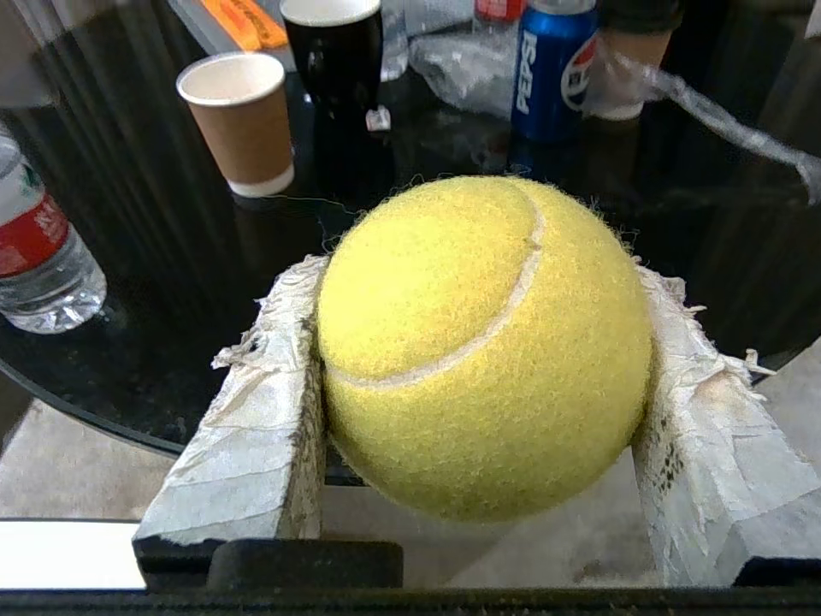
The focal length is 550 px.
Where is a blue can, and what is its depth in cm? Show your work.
Location: (555, 52)
Edge pixels: (517, 66), (589, 73)
Size in the image = √((589 - 517)² + (73 - 66)²) = 72 px
Actual size ≈ 6.2 cm
Distance = focal length × actual size / size in the image = 550 × 6.2 / 72 = 47.4 cm
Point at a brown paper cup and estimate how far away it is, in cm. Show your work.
Location: (232, 84)
Edge pixels: (227, 53), (241, 195)
Size in the image = √((241 - 227)² + (195 - 53)²) = 143 px
Actual size ≈ 11.5 cm
Distance = focal length × actual size / size in the image = 550 × 11.5 / 143 = 44.2 cm
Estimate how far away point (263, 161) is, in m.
0.450
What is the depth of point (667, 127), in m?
0.517
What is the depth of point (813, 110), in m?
0.529
